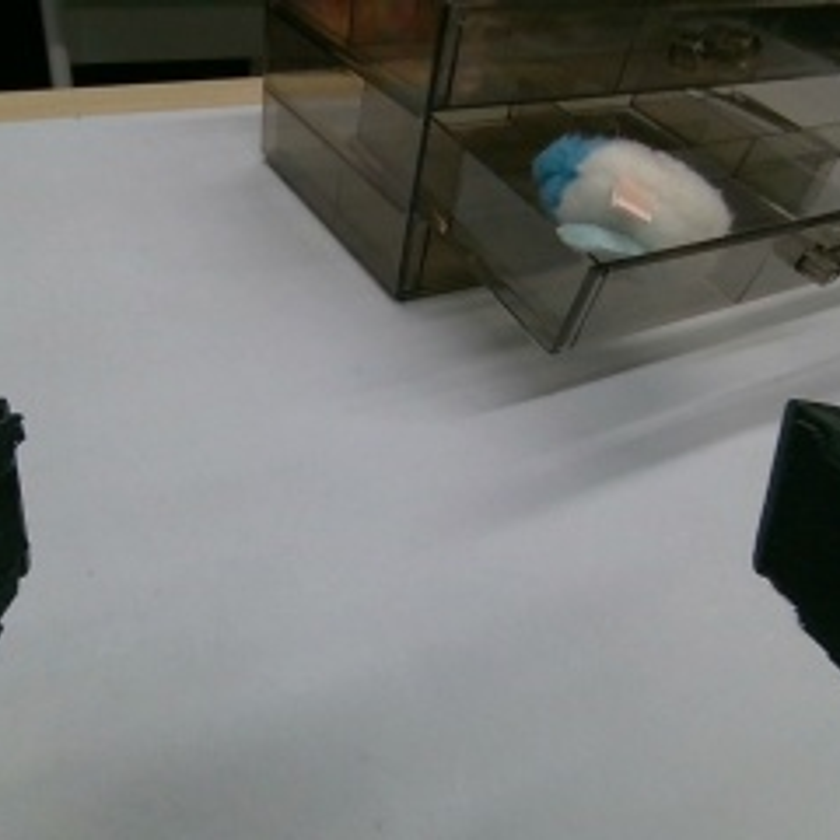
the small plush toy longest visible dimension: 50 millimeters
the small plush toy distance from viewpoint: 199 millimeters
